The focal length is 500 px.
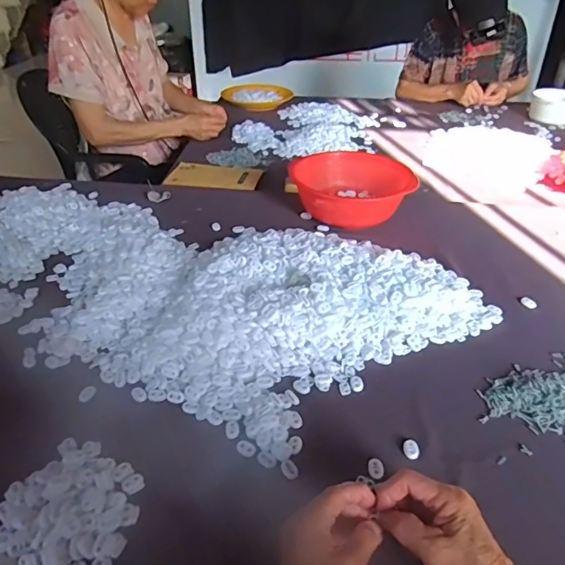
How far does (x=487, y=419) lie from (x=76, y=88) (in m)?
1.288

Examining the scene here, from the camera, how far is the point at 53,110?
1442mm

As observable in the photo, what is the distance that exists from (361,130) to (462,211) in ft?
1.910

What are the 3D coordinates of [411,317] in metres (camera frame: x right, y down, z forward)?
(0.184, 0.050, 0.721)

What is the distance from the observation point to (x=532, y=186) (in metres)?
1.220

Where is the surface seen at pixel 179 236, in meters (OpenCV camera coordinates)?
(-0.192, -0.086, 0.940)

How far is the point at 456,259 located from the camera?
90.3cm

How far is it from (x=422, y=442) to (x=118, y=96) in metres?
1.284

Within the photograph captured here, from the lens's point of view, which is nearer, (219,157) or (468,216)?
(468,216)

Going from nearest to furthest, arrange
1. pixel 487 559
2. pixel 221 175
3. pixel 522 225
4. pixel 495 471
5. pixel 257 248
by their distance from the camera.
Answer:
pixel 487 559 → pixel 495 471 → pixel 257 248 → pixel 522 225 → pixel 221 175

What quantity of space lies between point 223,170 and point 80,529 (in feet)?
3.071

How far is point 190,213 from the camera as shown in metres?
1.036

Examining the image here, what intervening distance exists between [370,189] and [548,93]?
0.989m

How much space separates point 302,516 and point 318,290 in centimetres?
35.6

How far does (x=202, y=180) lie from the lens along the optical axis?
3.948 feet

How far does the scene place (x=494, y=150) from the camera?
1.393 metres

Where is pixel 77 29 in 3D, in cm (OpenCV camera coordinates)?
(-53.0, -65.4, 130.5)

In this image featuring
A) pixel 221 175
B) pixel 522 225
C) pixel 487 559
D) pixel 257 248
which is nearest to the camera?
pixel 487 559

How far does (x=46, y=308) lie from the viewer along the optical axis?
0.758 meters

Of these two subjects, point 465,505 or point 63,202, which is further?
point 63,202

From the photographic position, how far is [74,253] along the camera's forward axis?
89.7cm

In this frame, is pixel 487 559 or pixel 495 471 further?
pixel 495 471

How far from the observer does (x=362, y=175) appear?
106.7cm
